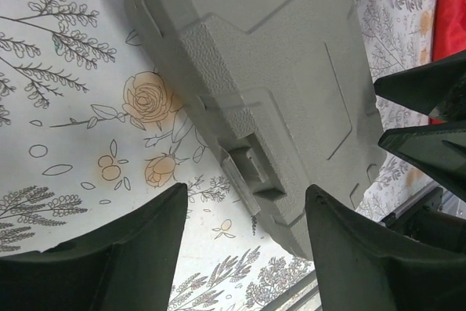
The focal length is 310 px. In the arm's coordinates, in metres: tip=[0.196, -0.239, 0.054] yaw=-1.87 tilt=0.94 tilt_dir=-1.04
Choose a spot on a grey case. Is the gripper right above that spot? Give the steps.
Grey case: at (254, 39)
Going straight down, the gripper lands at: (193, 169)
Error right in the image ≈ 0.003 m
Error up in the image ≈ 0.069 m
Image right, in the arm's axes = (cos(yaw), sin(yaw)) = (cos(-1.87), sin(-1.87)) = (-0.295, -0.956)
Image up, in the arm's axes = (-sin(yaw), cos(yaw)) = (0.956, -0.295)
Move = error right × image right + error up × image up = 0.003 × (-0.295, -0.956) + 0.069 × (0.956, -0.295) = (0.065, -0.023) m
New position = tip + move = (0.196, -0.239) + (0.065, -0.023) = (0.261, -0.262) m
Distance to move = √(0.065² + (-0.023)²) = 0.069 m
Lined up (within 0.02 m)? 0.069 ≥ 0.02, so no
